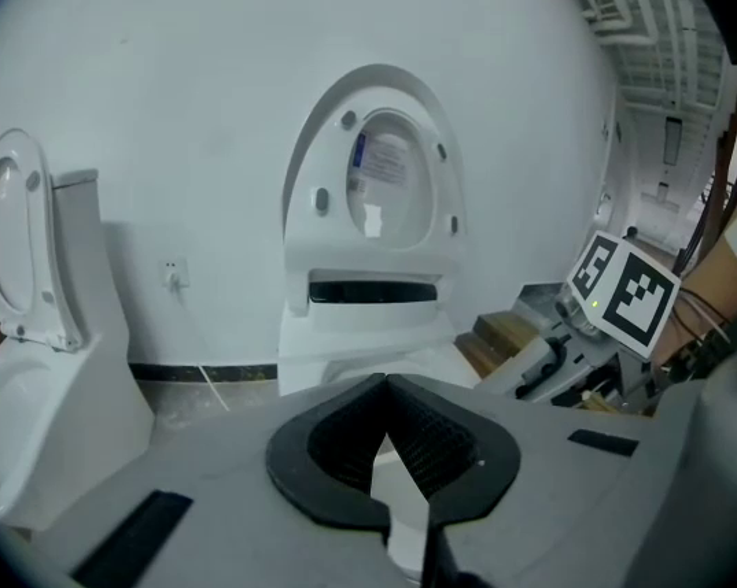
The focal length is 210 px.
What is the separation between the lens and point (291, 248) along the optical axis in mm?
325

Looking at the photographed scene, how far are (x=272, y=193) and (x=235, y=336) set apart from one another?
45.6 cm

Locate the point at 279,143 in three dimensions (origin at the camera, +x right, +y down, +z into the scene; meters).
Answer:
(-0.216, -0.350, 0.395)

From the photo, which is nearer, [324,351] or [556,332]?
[556,332]

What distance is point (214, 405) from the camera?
59.7 cm

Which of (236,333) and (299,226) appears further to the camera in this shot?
(236,333)

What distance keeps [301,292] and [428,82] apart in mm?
668

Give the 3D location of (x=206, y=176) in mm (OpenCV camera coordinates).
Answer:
(-387, -267, 374)

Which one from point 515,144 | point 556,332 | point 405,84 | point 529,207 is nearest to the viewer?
point 556,332

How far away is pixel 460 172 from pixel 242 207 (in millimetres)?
552

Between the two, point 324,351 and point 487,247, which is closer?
point 324,351

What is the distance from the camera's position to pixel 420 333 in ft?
1.542

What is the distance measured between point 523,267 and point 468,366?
0.948 metres

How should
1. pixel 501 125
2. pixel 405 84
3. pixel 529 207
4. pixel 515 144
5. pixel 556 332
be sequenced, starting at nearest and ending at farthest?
pixel 556 332, pixel 405 84, pixel 501 125, pixel 515 144, pixel 529 207

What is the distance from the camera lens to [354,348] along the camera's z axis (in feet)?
1.321

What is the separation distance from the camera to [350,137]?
0.329 meters

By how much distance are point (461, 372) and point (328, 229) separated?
409 mm

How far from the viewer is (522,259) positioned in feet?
3.224

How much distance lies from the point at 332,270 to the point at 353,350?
0.522ft

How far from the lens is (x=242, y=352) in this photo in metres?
0.646

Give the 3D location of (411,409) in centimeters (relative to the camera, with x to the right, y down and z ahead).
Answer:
(1.9, 5.2, 8.7)

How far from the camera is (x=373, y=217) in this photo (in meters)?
0.448

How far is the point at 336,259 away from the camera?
36.5 cm
